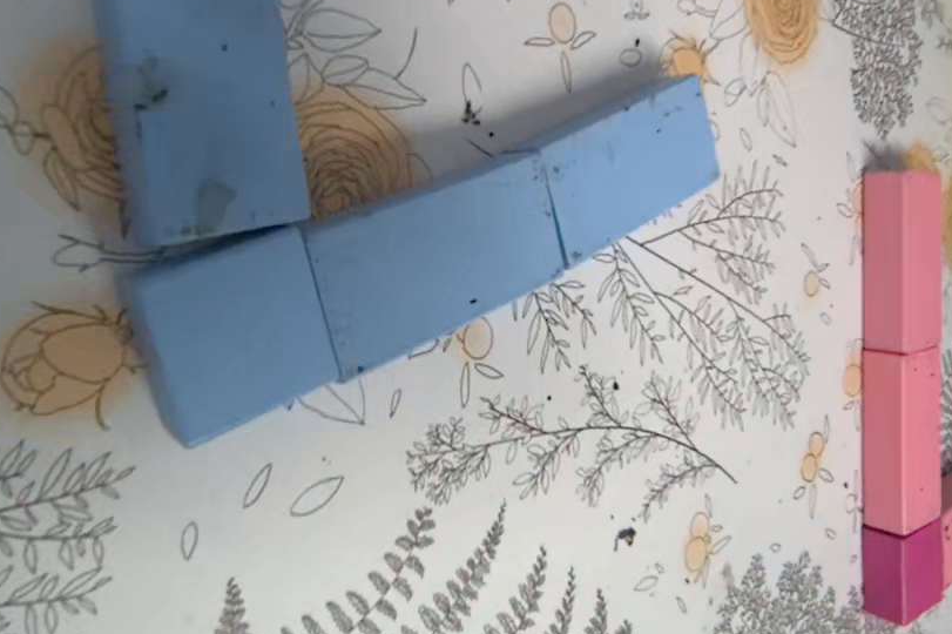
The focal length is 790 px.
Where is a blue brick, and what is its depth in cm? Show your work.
Position in the image: (429, 261)
Edge pixels: (412, 192), (458, 325)
Size in pixels = √((458 − 412)² + (325 − 192)²) = 141 px
True size ≈ 2.8 cm
Distance from the camera = focal length × true size / size in pixels = 790 × 2.8 / 141 = 15.7 cm
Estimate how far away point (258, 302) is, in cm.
14.0
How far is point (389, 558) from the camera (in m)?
0.175
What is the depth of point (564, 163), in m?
0.182
